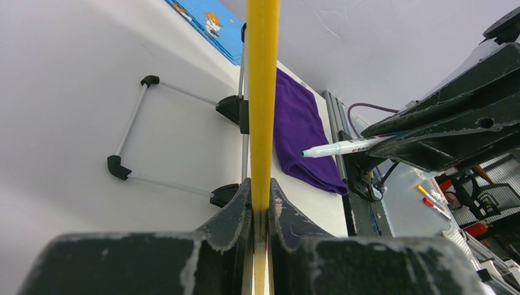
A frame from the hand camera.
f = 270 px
How far does the white marker at (360, 144) sit from the gripper fingertips (centimeters)? 9.1
In this image, is the purple cloth at (298, 133) less than 60 centimetres from the tips of the fingers? yes
